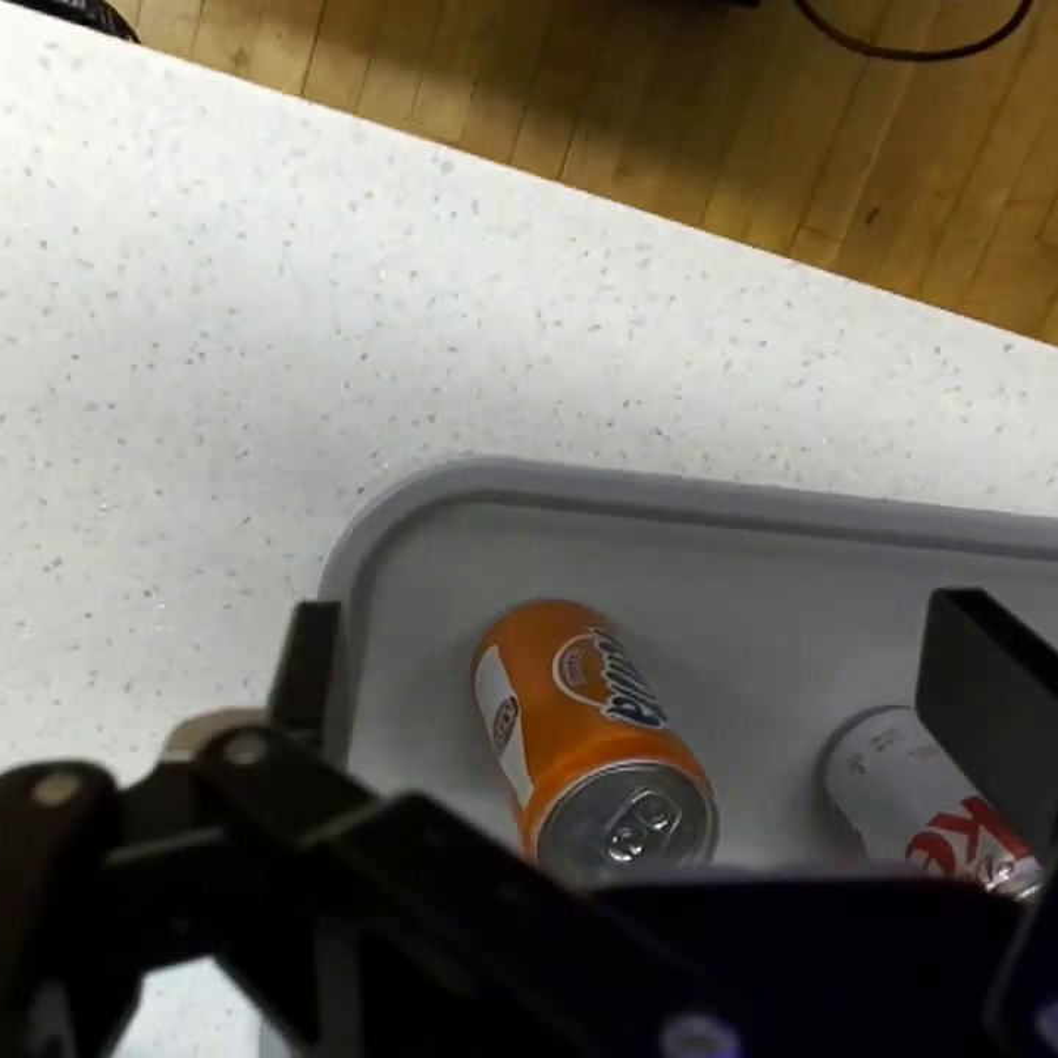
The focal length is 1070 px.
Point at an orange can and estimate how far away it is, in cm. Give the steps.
Pixel: (616, 810)
Opposite edges: (502, 769), (664, 716)
Span in pixels = √((664 - 502)² + (769 - 716)²) = 170 px
True span ≈ 5.1 cm
Distance from the camera = focal length · true span / span in pixels = 1070 · 5.1 / 170 = 32.1 cm
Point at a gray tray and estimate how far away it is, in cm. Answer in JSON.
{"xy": [758, 585], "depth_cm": 40.1}
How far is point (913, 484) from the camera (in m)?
0.397
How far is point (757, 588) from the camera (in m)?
0.401
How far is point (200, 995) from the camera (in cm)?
43.4
